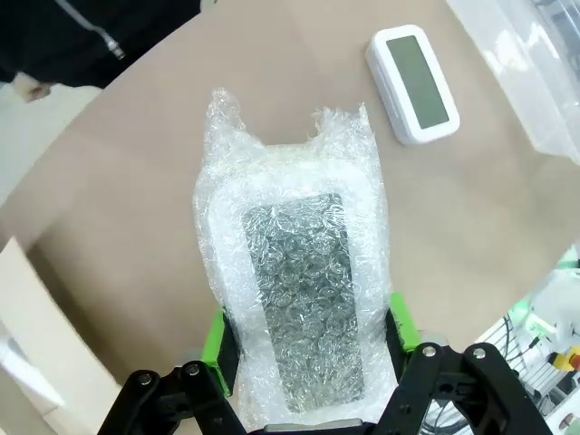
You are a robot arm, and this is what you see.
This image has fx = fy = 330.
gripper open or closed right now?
Open, around the wrapped item
What's the depth of the worktop @ (137, 180) in this frame in millimeters? No need to be exact. Number only.
375
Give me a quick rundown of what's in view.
A black gripper with green tips is straddling a bubble-wrapped item with a dark grey panel on a brown table. A white device with a blank grey-green screen lies unwrapped nearby, with a clear plastic bin at the table edge. Someone in dark clothing is at the top left, and there are cables at the lower right.
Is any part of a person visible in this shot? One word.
Yes
dist pixel (107, 284) to pixel (451, 101) in millimeters? No need to be exact. Number only.
491
How much distance lies between the bare clock @ (414, 83) and pixel (561, 157), point to point in millimeters? No need to be exact. Number only.
307
i need the depth for pixel (502, 285)
Report lengths in millimeters. No need to be exact. Number only.
413
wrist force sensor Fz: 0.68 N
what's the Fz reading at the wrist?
0.68 N
